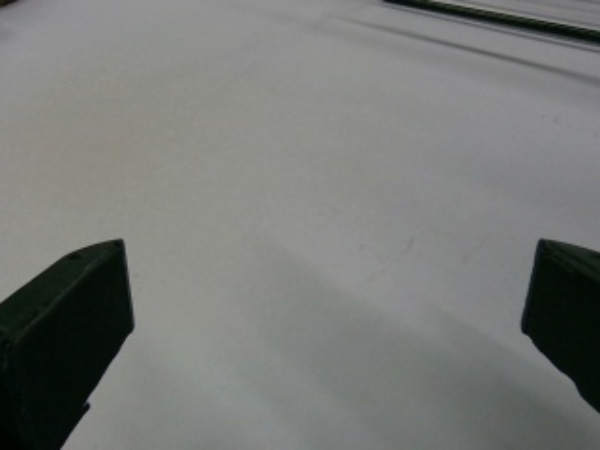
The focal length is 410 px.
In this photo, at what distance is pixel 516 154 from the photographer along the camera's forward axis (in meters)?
0.159

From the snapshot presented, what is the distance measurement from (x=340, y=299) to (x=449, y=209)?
0.053 m

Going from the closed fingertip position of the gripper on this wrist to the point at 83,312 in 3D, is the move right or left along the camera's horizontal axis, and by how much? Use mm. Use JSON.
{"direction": "left", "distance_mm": 43}

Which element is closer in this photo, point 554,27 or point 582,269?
point 582,269

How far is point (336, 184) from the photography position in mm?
168

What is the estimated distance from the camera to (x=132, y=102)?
23.7cm

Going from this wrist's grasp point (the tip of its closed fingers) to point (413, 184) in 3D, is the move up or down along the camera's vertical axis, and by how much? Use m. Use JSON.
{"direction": "up", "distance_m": 0.022}

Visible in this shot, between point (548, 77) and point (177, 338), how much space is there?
0.614ft

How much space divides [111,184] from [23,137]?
9.2 centimetres

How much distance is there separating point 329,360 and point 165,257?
0.079 metres

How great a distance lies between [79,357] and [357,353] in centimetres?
8.2

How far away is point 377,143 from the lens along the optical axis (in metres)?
0.177

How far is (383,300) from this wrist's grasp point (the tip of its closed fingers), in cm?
3.7

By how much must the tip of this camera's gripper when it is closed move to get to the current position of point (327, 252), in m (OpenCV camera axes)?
(0.004, 0.004, 0.038)

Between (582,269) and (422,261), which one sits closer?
(582,269)

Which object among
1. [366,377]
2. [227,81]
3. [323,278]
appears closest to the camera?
[366,377]

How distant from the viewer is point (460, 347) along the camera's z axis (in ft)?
0.401

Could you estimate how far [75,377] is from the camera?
68 mm

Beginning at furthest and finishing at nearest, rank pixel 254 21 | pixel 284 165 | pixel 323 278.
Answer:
pixel 254 21 → pixel 284 165 → pixel 323 278

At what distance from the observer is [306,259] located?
0.494 feet

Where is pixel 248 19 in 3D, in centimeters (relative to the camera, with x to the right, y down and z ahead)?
(-3.4, -13.4, 26.4)

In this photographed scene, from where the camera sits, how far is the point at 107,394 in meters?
0.135

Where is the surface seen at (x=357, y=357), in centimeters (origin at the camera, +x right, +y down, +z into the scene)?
(1.8, 4.1, 12.6)

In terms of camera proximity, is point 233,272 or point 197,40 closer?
point 233,272

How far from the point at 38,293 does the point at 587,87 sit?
0.206 m

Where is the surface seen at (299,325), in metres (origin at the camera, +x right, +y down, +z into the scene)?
(0.000, 0.034, 0.136)

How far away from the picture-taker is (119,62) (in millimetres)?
269
